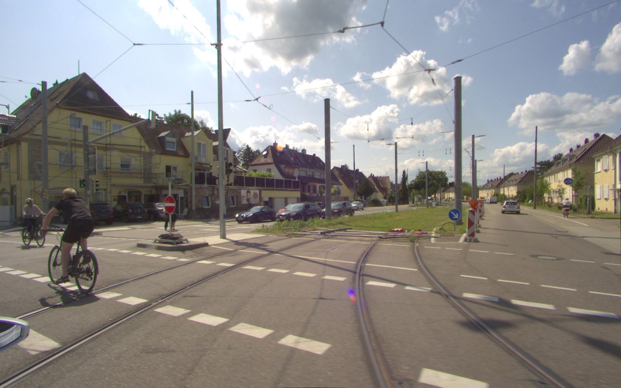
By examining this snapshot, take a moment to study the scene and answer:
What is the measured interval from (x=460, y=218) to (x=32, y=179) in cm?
2945

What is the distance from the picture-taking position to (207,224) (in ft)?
75.7

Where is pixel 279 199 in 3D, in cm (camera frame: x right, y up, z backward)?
(-405, 1, -4112)

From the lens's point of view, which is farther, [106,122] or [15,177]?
[106,122]

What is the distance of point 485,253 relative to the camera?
31.4 feet

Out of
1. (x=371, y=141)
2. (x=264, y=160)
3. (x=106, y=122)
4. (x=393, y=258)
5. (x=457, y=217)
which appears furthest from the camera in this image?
(x=264, y=160)

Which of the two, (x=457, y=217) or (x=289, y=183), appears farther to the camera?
(x=289, y=183)

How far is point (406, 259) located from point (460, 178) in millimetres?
12469

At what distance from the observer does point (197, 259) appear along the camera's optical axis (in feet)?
27.8

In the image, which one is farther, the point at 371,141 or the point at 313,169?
the point at 313,169

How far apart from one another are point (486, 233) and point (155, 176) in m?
28.8

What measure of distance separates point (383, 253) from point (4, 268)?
9.45 metres

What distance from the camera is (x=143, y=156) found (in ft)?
101

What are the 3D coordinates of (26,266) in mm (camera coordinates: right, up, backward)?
(-6656, -1503, -7427)

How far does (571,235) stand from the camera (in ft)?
50.3

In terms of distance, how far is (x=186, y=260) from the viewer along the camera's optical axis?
834 cm

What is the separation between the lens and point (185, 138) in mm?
35525

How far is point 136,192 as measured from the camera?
33318 millimetres

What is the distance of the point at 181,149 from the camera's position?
34.7 m

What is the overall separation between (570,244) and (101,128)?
32.1m

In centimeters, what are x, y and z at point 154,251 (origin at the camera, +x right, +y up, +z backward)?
(-474, -151, -960)

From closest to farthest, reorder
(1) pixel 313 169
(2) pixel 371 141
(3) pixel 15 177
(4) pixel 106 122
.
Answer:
(2) pixel 371 141
(3) pixel 15 177
(4) pixel 106 122
(1) pixel 313 169

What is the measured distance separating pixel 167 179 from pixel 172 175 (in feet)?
2.47
